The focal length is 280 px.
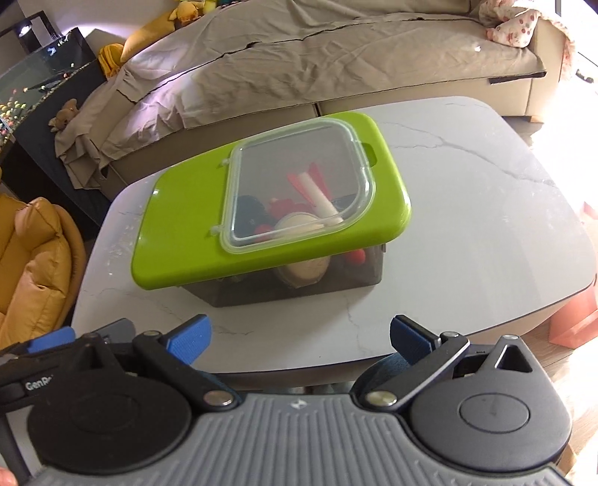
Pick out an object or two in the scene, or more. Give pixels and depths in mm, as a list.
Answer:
- wooden disc [298, 221]: 295 mm
- white stick [318, 194]: 304 mm

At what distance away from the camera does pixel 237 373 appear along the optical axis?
37.3 centimetres

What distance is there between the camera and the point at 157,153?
1.112 m

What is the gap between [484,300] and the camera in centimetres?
32.3

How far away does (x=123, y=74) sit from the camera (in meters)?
1.185

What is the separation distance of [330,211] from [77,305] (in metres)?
0.702

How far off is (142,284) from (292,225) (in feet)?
0.708

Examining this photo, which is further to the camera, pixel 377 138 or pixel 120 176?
pixel 120 176

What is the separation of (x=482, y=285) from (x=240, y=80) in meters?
1.046

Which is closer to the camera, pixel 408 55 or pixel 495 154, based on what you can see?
pixel 495 154

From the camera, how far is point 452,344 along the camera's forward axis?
81 millimetres

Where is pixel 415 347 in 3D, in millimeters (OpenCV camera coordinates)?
(48, 39, 104)

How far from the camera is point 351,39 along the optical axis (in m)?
0.875

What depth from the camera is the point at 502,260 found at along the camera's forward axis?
342mm

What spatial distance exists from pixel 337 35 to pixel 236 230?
113.4 cm

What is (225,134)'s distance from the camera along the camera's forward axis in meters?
1.066

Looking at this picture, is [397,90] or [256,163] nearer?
[256,163]

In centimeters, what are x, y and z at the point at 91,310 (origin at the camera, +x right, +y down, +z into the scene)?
(-50.6, 14.0, 53.1)
